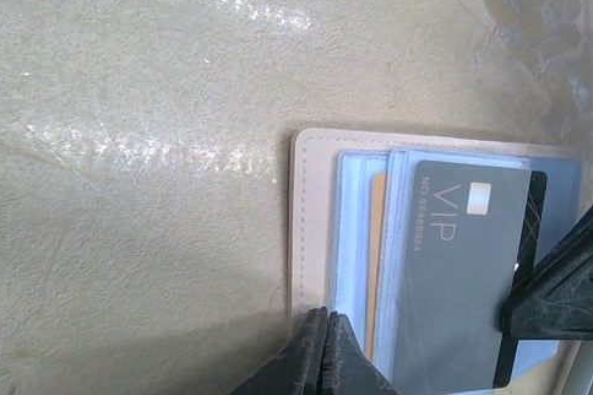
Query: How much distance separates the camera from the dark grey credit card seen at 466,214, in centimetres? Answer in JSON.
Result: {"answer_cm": 16.6}
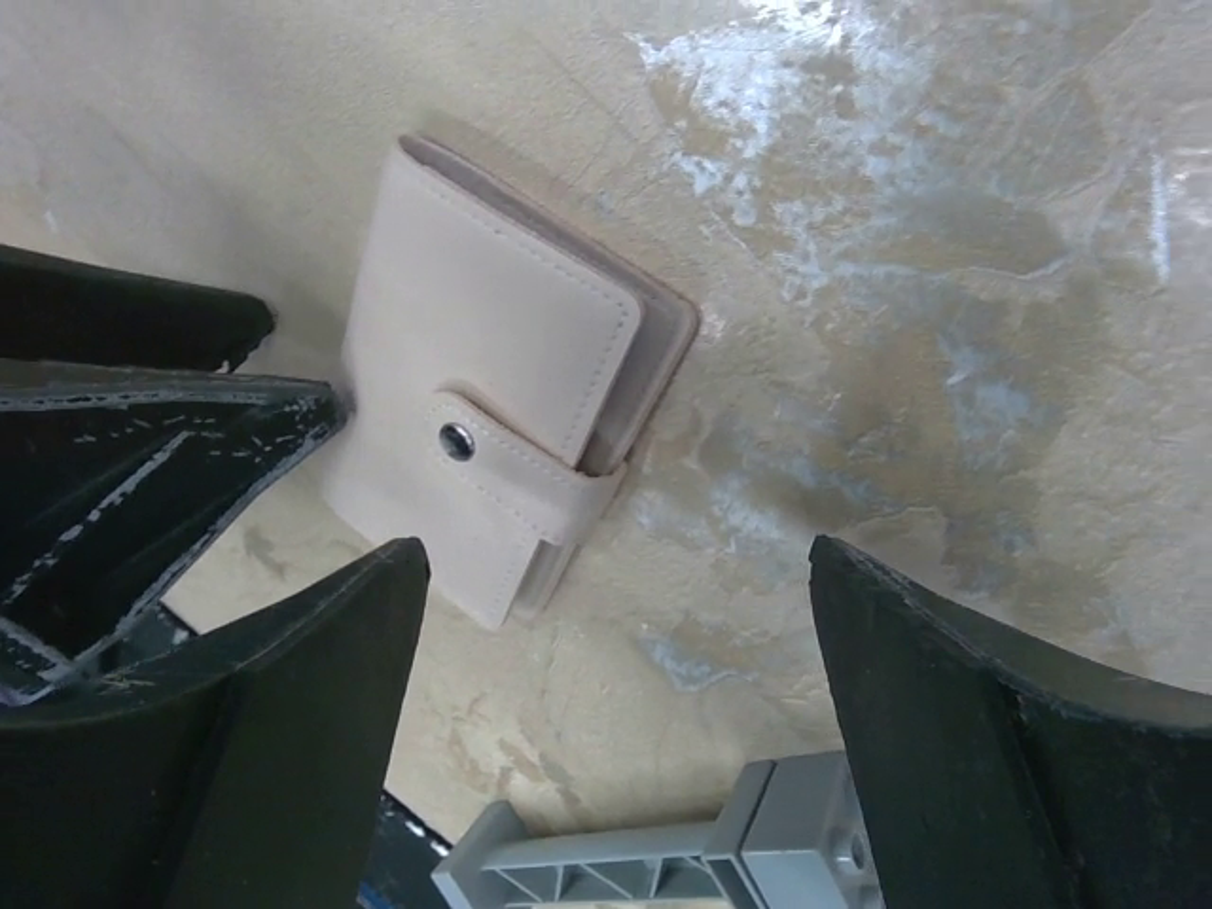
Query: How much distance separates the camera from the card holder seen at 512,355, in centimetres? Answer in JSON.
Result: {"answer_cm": 16.1}
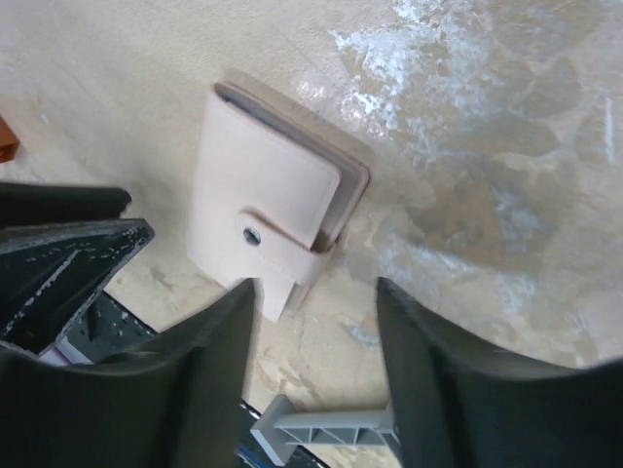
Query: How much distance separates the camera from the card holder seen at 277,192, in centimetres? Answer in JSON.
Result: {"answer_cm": 16.5}
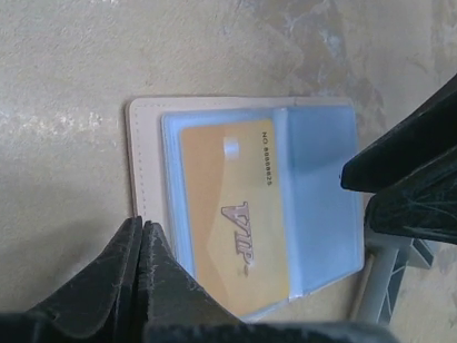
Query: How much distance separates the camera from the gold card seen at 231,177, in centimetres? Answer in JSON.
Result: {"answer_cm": 18.8}
